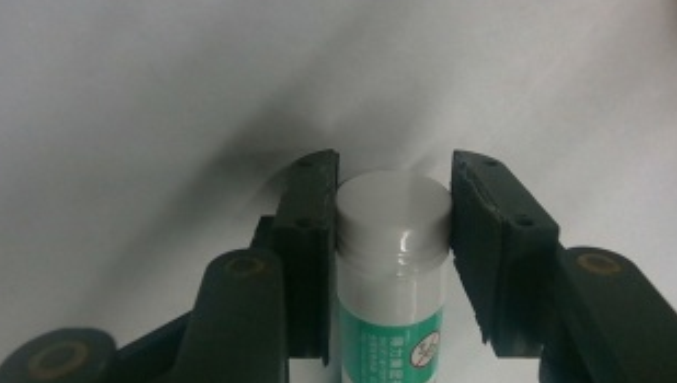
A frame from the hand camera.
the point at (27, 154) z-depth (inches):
4
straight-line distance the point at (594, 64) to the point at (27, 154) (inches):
5
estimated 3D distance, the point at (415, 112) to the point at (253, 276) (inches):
2
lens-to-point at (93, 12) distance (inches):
3
